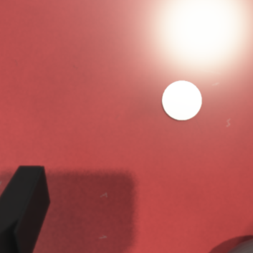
Estimate depth: the coin located at (181, 100). [cm] Round it.
About 19 cm.
At what distance from the camera does the surface at (31, 142) appear, in cm? Round it.
About 20 cm.
Judge whether the surface at (64, 81) lies more than 10 cm away from the camera.
Yes.
Estimate the real-world distance between the coin located at (181, 100) and the surface at (31, 142). [cm] Round it.
About 7 cm.
